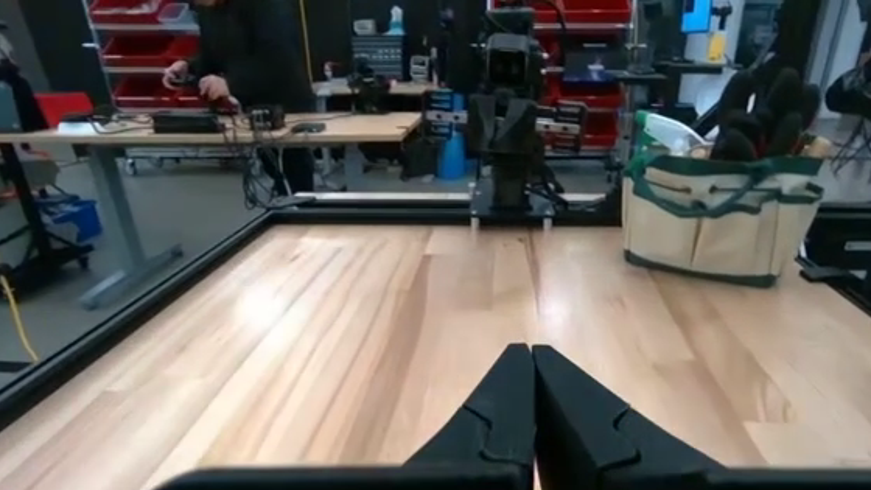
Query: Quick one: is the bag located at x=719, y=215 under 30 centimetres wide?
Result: Yes
